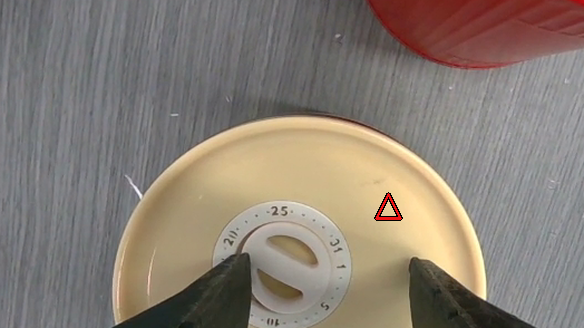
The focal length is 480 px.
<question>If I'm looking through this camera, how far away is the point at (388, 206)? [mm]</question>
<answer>147mm</answer>
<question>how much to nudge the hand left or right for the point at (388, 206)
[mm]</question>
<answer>18mm to the right</answer>
